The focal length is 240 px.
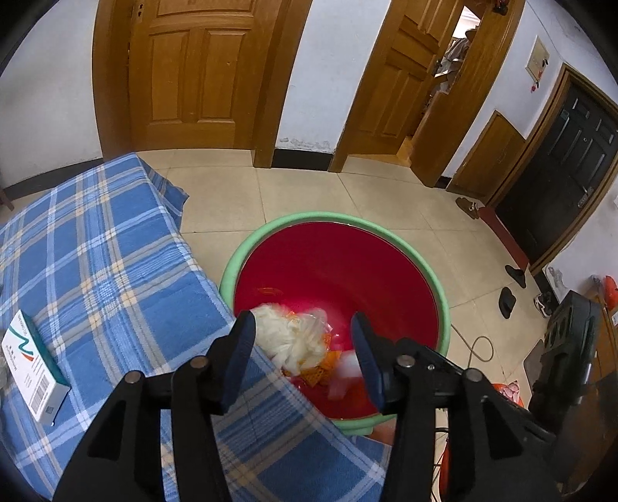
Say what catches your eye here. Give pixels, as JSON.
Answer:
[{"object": "crumpled cream paper", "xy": [294, 340]}, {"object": "white box", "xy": [33, 371]}, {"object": "blue plaid tablecloth", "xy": [97, 270]}]

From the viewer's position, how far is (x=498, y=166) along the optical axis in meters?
1.580

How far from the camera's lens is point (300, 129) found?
1.114m

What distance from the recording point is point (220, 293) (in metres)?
0.192

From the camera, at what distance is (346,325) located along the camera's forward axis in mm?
437

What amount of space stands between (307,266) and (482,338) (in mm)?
1094

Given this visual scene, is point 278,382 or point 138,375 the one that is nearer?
point 138,375

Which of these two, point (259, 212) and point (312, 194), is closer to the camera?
point (259, 212)

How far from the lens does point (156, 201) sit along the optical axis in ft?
0.716

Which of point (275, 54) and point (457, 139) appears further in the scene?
point (457, 139)

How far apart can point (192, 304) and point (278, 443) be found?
11.7 centimetres

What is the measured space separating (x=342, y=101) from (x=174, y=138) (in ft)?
3.210

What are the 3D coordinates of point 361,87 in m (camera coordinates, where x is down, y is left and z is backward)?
(-0.852, -0.279, -0.962)

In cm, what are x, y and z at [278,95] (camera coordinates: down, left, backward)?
(-74.7, 13.1, -92.4)

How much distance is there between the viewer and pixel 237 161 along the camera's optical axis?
1237 millimetres

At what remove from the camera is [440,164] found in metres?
1.529

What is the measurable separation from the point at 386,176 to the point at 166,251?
64.47 inches

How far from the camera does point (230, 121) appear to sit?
1.157m
